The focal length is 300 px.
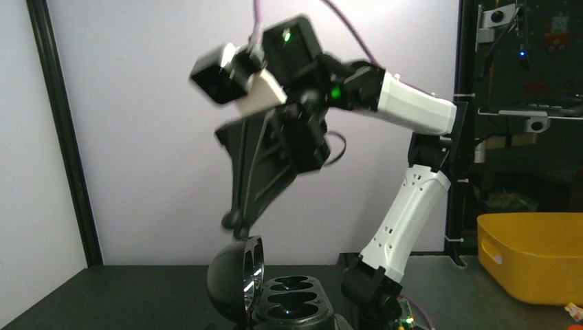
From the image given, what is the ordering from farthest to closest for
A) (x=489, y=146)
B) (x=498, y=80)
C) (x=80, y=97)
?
(x=80, y=97) > (x=489, y=146) > (x=498, y=80)

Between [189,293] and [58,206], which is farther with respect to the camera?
[58,206]

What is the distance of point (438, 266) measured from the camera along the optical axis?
740mm

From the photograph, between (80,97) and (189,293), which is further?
(80,97)

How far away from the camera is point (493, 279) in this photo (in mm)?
678

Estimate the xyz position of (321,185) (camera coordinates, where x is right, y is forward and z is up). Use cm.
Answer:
(7.3, 79.6, -4.8)

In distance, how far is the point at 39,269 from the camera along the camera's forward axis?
2.378 feet

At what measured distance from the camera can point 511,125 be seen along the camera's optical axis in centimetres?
72.4

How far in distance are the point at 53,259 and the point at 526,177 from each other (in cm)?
122.1

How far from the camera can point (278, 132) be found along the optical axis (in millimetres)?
264

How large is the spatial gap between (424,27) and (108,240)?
103.0 centimetres

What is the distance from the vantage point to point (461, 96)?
69.0 centimetres

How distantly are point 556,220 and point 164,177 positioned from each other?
1.006m

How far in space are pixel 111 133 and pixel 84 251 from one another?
0.362 metres

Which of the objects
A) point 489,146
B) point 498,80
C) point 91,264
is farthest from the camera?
point 91,264

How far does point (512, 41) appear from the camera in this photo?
0.647m

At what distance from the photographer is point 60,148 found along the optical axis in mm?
791

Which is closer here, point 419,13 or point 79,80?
point 419,13

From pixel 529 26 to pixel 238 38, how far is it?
2.154 ft

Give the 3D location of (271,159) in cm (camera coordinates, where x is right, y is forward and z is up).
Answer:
(-2.0, 26.3, 0.7)

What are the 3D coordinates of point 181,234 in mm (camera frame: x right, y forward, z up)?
(-324, 856, -192)

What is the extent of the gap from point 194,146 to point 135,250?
0.375m

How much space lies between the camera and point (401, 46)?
70.2cm
